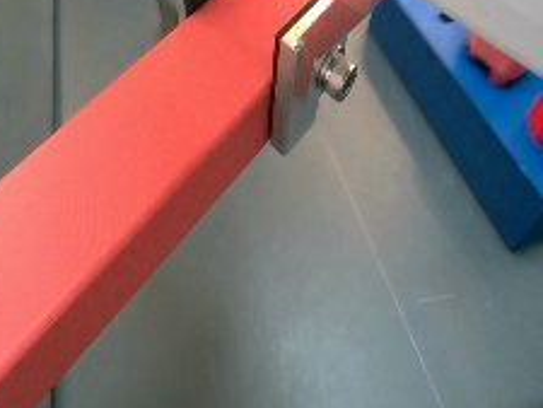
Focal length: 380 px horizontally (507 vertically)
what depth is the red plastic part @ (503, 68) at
It's 30.8 centimetres away.
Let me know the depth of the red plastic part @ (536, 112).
Around 29.4 centimetres.
